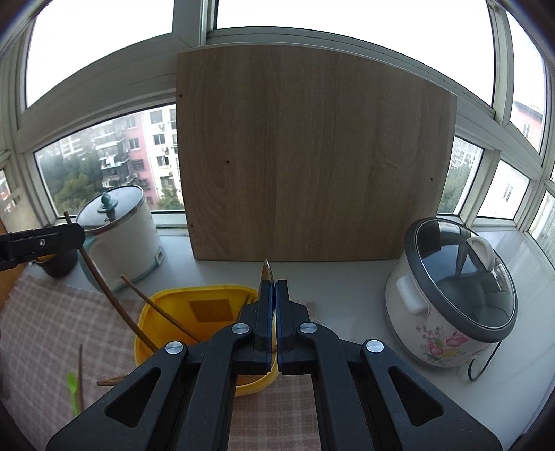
How far away from the viewer does the flowered rice cooker at (451, 295) sit?
Around 19.8 centimetres.
What distance is the spot at (225, 177) from the camera at?
Around 35.3 centimetres.
Is the wooden board at (312, 156) located more distant from the camera compared to the grey counter at (347, 278)? (yes/no)
No.
What depth does the camera see the tub at (215, 291) at?
Around 22.4 centimetres.
